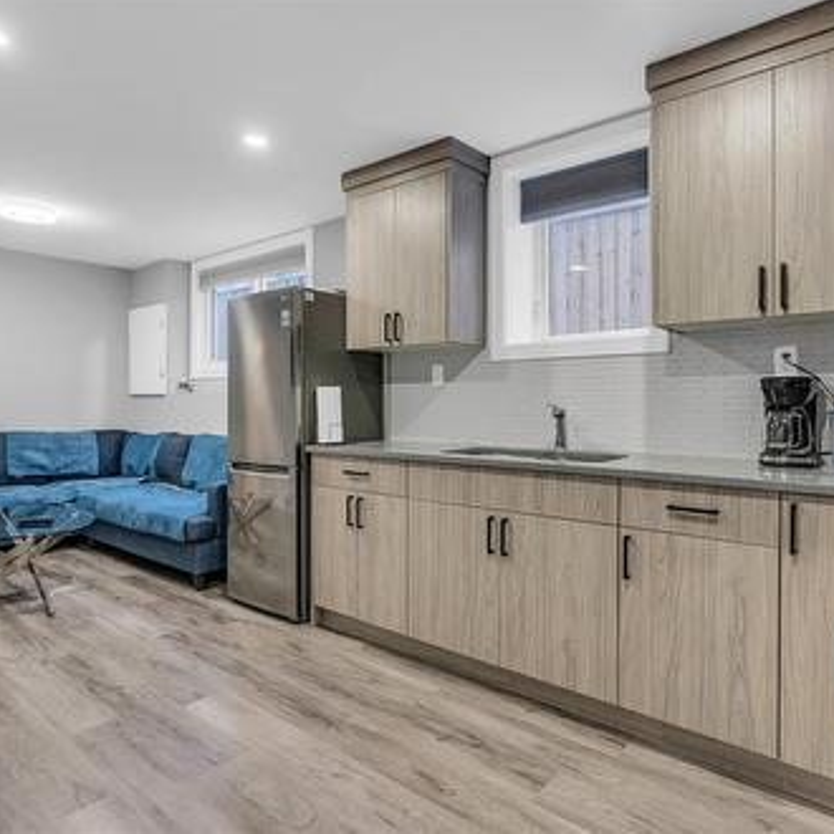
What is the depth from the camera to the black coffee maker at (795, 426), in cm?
215.8
